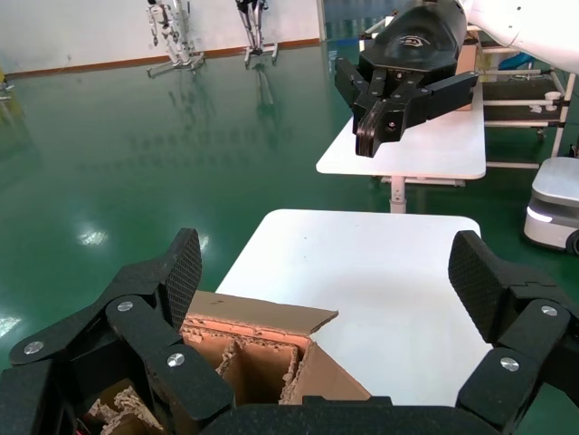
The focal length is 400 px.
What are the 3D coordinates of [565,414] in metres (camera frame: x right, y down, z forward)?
(0.848, 0.604, 1.159)

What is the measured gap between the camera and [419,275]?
0.867 m

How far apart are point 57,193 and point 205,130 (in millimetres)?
1413

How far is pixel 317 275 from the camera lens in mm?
919

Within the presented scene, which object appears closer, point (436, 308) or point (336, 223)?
point (436, 308)

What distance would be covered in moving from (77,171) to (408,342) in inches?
135.47

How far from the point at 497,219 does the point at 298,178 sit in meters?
1.359

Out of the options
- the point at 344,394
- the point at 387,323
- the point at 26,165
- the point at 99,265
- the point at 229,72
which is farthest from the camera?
the point at 229,72

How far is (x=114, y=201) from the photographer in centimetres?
289.3

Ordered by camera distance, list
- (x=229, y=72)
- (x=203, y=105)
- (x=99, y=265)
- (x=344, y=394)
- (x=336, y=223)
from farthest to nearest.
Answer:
(x=229, y=72) > (x=203, y=105) > (x=99, y=265) > (x=336, y=223) > (x=344, y=394)

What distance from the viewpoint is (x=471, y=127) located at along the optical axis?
1577mm

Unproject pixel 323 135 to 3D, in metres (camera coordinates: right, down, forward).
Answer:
(0.302, -0.723, 3.483)

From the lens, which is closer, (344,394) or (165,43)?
(344,394)

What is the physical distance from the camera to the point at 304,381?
368 mm

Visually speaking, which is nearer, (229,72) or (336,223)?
(336,223)

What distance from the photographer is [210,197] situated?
2.777 m

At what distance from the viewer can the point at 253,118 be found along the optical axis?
13.253 feet

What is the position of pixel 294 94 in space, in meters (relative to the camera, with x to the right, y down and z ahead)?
(0.061, -1.412, 4.554)

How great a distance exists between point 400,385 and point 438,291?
0.240 meters

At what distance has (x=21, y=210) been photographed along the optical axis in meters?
2.971

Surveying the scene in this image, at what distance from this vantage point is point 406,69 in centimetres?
32.8

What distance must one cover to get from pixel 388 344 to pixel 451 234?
0.380 meters

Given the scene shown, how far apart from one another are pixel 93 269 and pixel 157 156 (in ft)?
4.915
